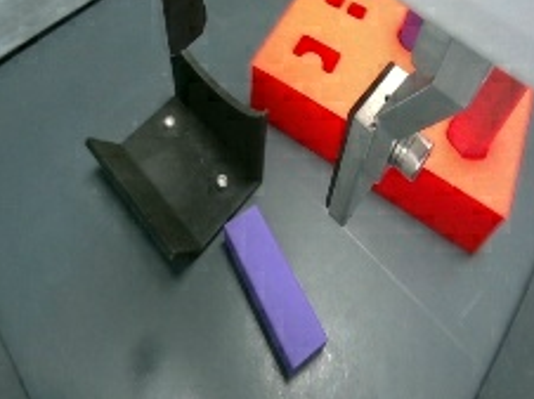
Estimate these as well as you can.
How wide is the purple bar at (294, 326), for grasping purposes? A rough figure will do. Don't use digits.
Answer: Thirty-seven millimetres.
